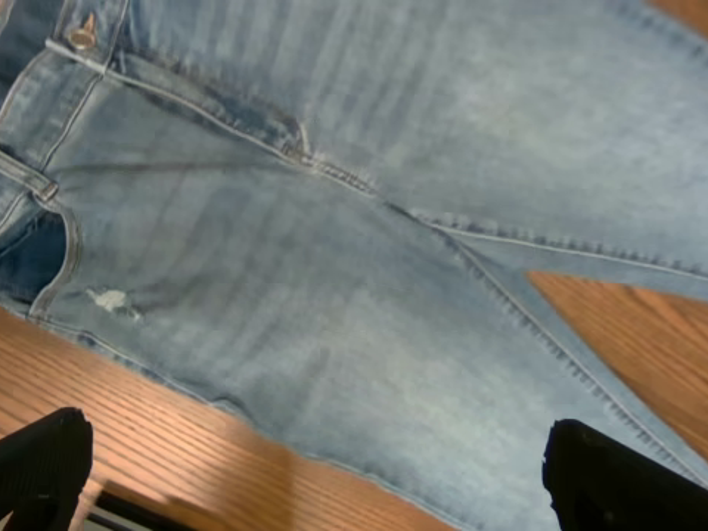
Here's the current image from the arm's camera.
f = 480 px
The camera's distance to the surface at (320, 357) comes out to 0.385 m.
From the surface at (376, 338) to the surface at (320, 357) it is 0.048 m.
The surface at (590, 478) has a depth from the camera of 0.083 m.
